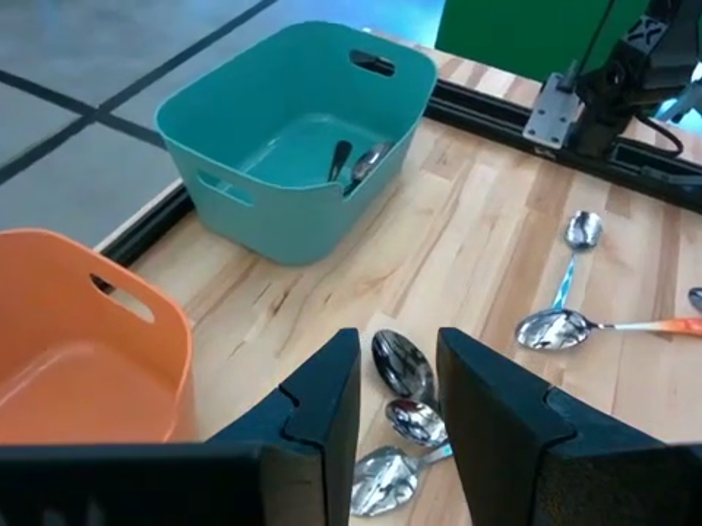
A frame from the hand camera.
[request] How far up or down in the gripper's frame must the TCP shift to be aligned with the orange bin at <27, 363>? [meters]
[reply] 0.140 down
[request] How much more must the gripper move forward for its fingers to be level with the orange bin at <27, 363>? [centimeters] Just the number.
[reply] 22.2
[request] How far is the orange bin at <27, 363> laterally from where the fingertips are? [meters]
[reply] 0.268 left
